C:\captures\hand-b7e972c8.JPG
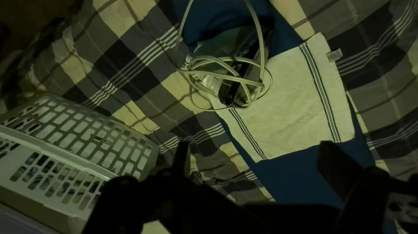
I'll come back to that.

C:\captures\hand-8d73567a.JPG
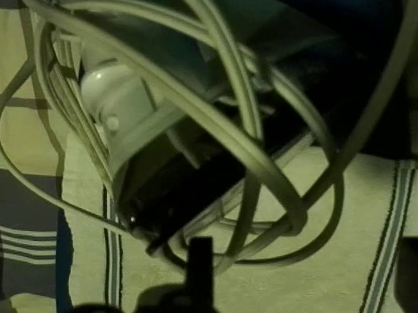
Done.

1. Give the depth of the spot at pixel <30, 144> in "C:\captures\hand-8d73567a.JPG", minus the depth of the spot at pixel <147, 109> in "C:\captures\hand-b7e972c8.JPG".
-305 mm
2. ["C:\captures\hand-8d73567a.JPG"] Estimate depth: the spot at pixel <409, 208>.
386 mm
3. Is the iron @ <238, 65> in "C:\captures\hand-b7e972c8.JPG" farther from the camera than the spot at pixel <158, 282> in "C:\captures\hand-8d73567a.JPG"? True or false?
false
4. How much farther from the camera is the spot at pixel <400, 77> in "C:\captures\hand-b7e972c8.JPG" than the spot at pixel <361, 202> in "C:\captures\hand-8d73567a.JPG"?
169 mm
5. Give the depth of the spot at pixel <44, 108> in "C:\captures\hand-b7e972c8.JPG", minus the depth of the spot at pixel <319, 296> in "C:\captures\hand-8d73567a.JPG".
358 mm
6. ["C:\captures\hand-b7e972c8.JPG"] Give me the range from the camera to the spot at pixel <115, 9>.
586 mm
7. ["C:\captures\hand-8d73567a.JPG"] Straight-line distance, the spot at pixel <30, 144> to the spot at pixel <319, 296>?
283 mm
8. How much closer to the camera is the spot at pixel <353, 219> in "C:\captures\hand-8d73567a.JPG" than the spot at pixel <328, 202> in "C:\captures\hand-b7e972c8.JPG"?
440 mm
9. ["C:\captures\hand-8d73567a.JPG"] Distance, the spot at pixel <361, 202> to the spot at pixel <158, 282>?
191 mm
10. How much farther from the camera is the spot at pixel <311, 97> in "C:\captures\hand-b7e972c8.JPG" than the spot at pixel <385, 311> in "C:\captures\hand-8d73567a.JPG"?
164 mm
